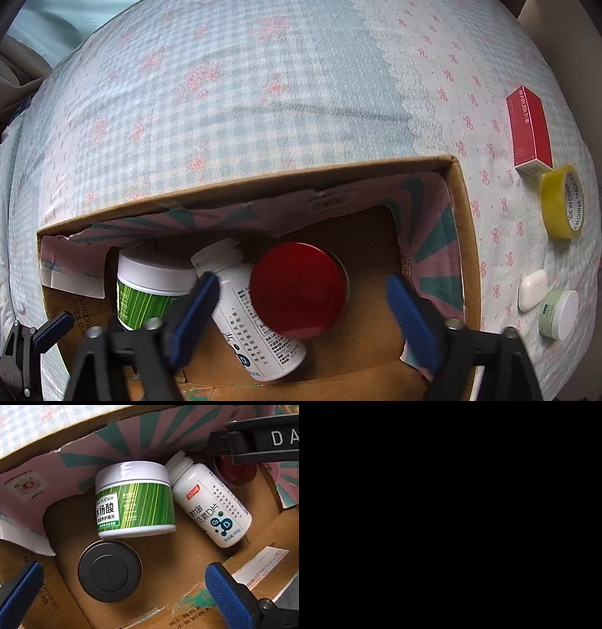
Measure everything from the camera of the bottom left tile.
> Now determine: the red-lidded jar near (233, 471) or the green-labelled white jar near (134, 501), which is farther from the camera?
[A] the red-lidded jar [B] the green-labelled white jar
[A]
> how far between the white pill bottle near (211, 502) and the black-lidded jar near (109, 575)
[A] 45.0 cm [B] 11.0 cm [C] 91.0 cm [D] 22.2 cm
[B]
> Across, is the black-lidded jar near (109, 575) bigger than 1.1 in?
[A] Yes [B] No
[A]
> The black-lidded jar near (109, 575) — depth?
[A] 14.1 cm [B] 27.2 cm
[A]
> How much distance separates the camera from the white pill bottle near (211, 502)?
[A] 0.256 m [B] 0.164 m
[B]
